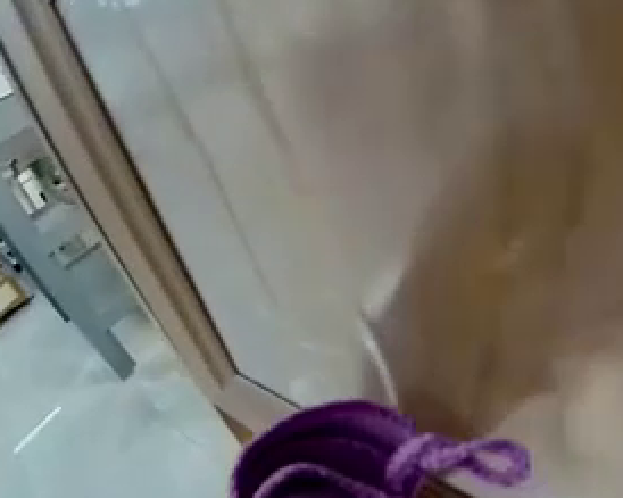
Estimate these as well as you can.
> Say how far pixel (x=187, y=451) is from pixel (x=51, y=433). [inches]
It comes to 21 inches.
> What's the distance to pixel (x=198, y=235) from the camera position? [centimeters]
Around 13 centimeters.
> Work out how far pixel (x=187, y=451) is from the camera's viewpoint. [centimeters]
Maybe 60 centimeters.
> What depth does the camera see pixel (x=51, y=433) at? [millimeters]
It's 724 millimeters away.
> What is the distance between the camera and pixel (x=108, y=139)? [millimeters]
That's 122 millimeters.
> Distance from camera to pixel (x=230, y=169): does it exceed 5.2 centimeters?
yes
